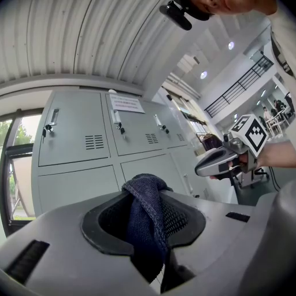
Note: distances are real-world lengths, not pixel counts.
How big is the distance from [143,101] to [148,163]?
0.512 metres

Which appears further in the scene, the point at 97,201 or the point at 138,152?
the point at 138,152

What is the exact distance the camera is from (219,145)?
79.54 inches

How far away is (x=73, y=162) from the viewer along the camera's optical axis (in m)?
0.234

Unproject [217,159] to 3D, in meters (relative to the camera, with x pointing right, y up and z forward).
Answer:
(0.163, -0.028, 0.177)

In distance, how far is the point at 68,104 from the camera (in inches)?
11.86

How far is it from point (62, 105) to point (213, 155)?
624 mm

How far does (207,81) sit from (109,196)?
6.916 m

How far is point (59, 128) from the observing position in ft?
0.798

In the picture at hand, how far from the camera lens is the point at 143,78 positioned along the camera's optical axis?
4.770 ft

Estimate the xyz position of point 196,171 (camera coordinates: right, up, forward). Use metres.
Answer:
(0.124, -0.059, 0.207)

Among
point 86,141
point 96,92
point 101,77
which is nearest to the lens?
point 86,141

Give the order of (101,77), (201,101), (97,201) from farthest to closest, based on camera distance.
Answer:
(201,101)
(101,77)
(97,201)

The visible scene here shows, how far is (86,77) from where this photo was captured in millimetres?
920

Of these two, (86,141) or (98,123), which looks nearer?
(86,141)

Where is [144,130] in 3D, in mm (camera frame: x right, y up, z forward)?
(-20, 99, 481)

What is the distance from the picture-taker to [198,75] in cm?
377.9

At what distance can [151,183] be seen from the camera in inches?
3.99

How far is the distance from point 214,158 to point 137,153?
0.945 feet

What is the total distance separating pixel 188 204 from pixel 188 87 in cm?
594.8

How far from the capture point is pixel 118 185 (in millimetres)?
282

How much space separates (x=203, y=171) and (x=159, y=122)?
467mm

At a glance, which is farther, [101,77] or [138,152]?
[101,77]
